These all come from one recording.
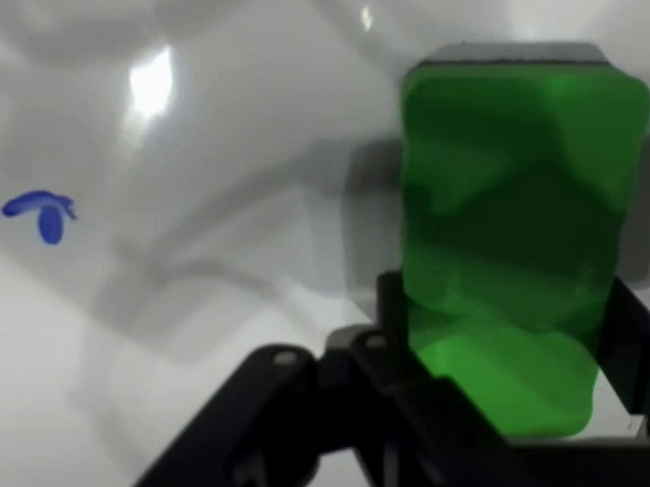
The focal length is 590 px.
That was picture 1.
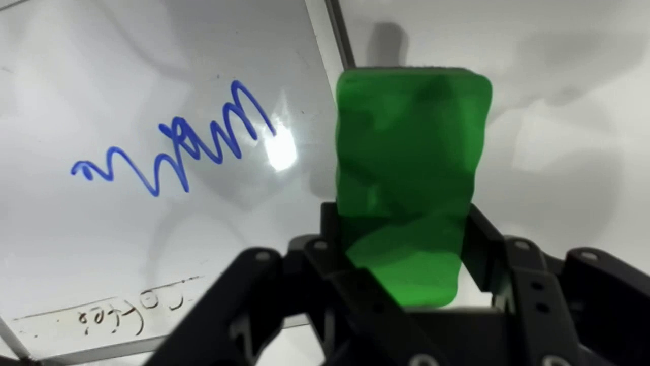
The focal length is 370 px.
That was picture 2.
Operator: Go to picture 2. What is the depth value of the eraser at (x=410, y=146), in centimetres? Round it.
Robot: I'd estimate 14 cm.
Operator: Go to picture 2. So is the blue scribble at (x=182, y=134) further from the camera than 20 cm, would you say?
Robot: Yes
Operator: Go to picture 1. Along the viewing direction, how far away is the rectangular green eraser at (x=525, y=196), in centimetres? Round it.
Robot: 13 cm from the camera.
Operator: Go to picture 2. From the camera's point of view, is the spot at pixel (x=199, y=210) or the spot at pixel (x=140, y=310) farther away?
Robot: The spot at pixel (x=140, y=310) is further away.
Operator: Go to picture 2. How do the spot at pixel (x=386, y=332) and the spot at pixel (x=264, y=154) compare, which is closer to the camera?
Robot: Pretty sure it's the spot at pixel (x=386, y=332).
